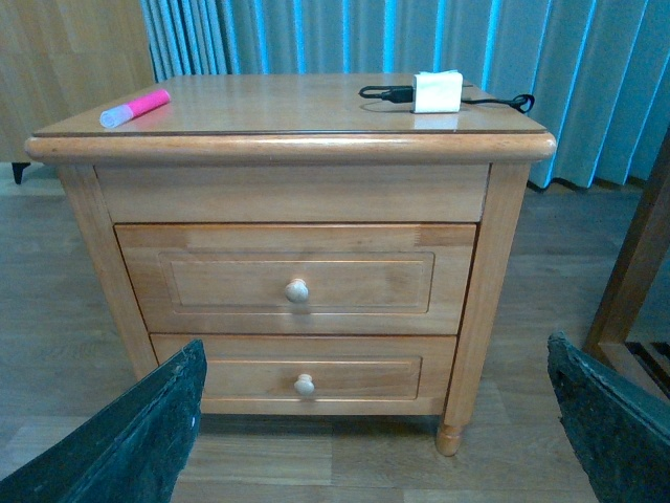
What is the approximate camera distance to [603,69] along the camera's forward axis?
1.328 metres

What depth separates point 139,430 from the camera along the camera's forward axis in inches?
2.80

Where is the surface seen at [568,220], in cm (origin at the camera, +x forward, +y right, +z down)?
(128.5, 72.4, -11.2)

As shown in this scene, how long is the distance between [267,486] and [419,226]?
0.448m

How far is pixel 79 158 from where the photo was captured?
0.379 metres

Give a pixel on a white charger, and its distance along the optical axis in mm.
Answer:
(439, 91), 418 mm

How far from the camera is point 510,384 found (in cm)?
74.6

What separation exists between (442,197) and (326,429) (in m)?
0.455

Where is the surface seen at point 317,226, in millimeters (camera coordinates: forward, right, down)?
(419, -18, -30)

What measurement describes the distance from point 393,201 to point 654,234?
49.3 centimetres

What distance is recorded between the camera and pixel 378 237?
1.387ft

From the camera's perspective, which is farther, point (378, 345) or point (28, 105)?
point (28, 105)

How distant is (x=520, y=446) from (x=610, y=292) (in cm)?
30.7

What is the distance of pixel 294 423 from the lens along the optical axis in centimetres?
69.1

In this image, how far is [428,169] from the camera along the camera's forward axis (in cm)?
38.3

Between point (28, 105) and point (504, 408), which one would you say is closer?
point (504, 408)

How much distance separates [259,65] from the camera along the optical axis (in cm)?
138.0

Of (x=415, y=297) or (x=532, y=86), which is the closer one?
(x=415, y=297)

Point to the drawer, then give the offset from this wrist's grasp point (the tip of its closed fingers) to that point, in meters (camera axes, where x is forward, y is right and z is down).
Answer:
(298,277), offset (0.350, -0.048, 0.000)
